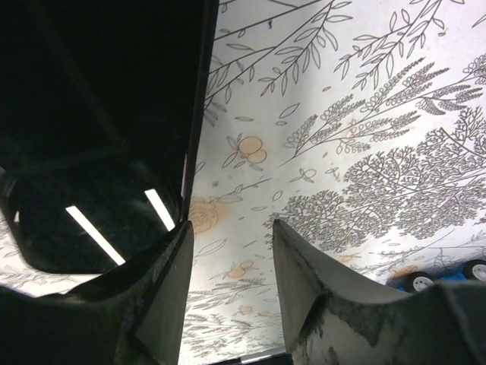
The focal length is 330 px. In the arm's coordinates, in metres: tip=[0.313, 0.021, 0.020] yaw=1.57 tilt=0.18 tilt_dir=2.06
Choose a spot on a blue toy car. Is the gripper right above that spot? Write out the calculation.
Blue toy car: at (480, 270)
Going straight down, the gripper lands at: (226, 197)
Offset right in the picture ≈ 0.201 m
Offset up in the picture ≈ -0.115 m
Picture right, in the arm's axes = (cos(yaw), sin(yaw)) = (cos(1.57), sin(1.57)) = (0.001, 1.000)
Picture up, in the arm's axes = (-sin(yaw), cos(yaw)) = (-1.000, 0.001)
Move = offset right × picture right + offset up × picture up = 0.201 × (0.001, 1.000) + (-0.115) × (-1.000, 0.001) = (0.115, 0.201) m
Goal = tip + move = (0.313, 0.021) + (0.115, 0.201) = (0.428, 0.222) m
Length of the move = √(0.115² + 0.201²) = 0.232 m
Lined up (within 0.02 m)? 0.232 ≥ 0.02, so no
